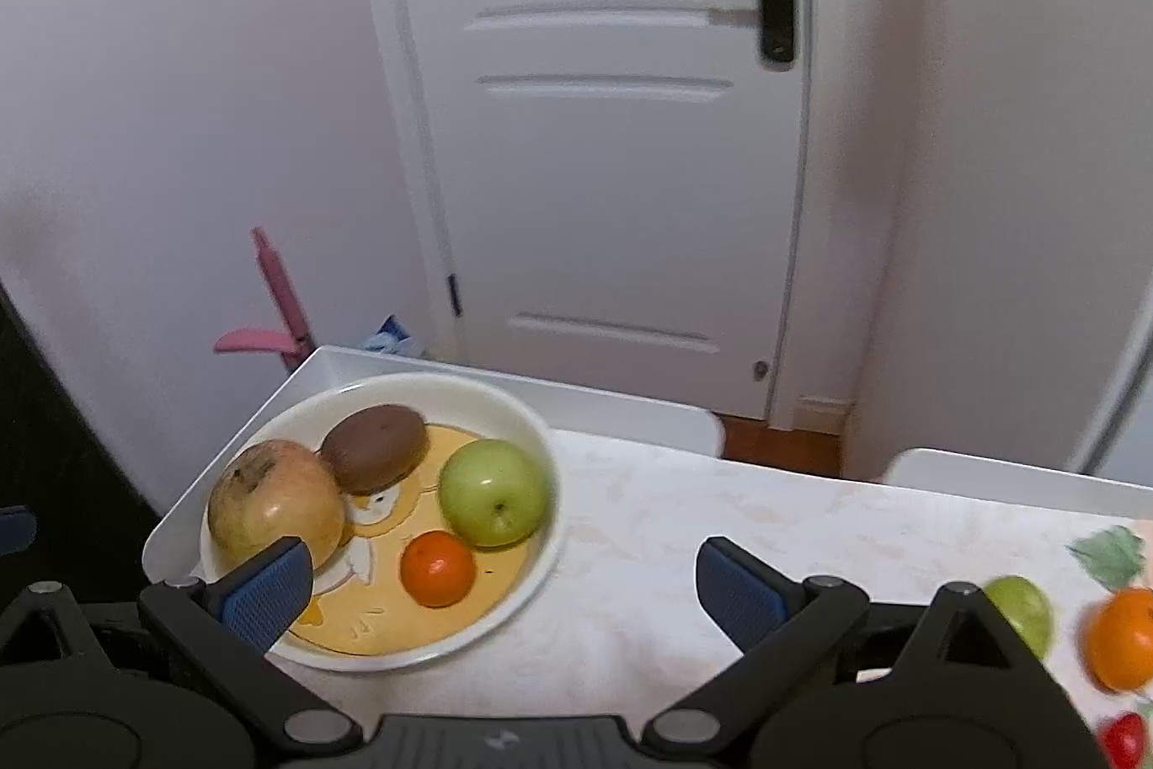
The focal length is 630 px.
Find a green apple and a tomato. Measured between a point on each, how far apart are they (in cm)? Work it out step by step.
Green apple: at (493, 488), depth: about 29.7 cm
Tomato: at (437, 568), depth: about 28.3 cm
Difference in the image plane: about 4.4 cm
Depth difference = 29.7 - 28.3 = 1.4 cm
Straight-line distance = sqrt(difference in the image plane^2 + depth difference^2) = sqrt(4.4^2 + 1.4^2) = 4.6 cm
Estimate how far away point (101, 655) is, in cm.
6.3
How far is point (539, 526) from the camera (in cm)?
31.4
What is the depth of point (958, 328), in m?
0.621
